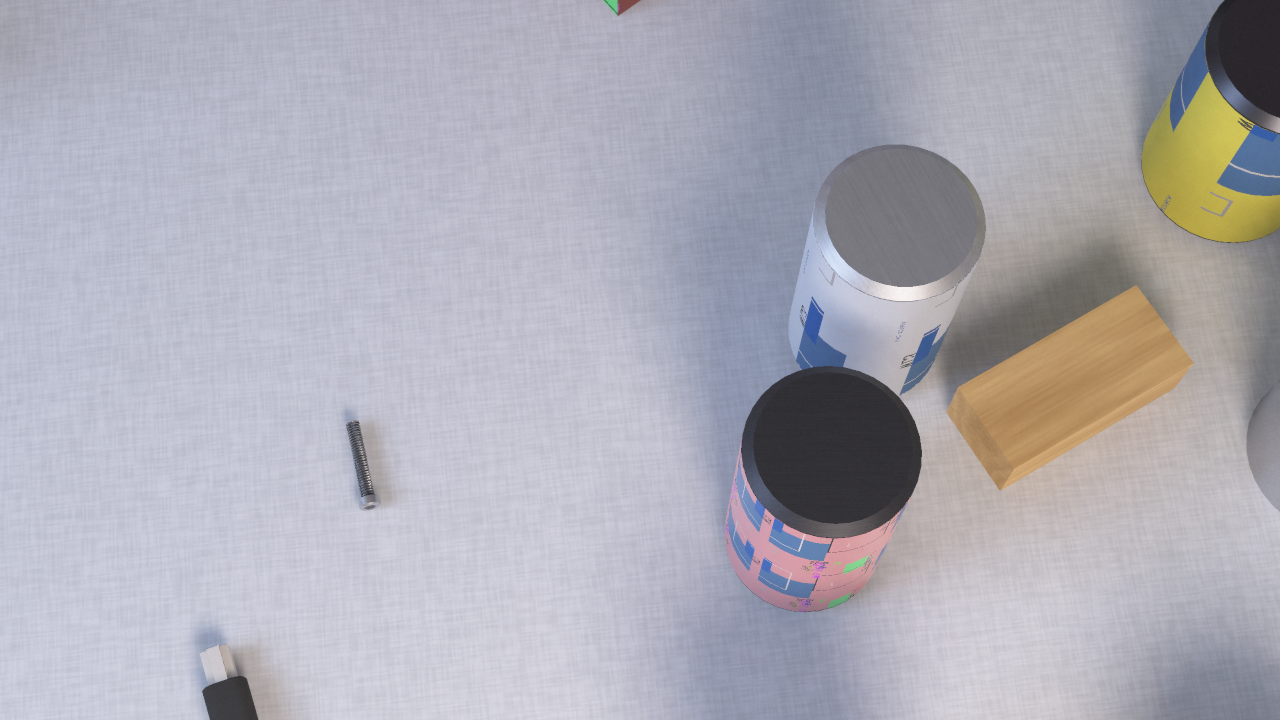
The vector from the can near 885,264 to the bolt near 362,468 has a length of 24.2 cm.
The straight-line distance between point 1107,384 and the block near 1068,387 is 1.7 cm.
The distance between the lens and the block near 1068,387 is 81.2 cm.
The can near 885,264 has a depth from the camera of 73.2 cm.
